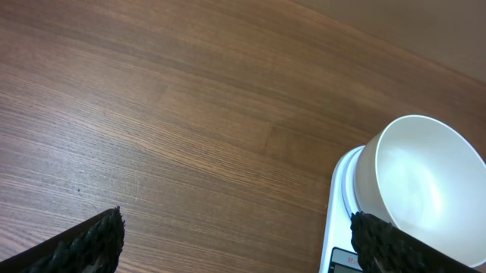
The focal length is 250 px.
sideways offset of the scale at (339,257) from fingertips: Right: 4.6 inches
range to the scale: 11.7 inches
Gripper-view vertical move to the scale: Down
